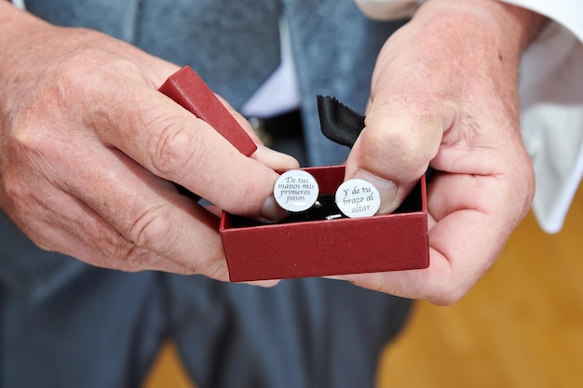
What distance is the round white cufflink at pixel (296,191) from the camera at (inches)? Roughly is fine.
14 in
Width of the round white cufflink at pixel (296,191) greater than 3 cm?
No
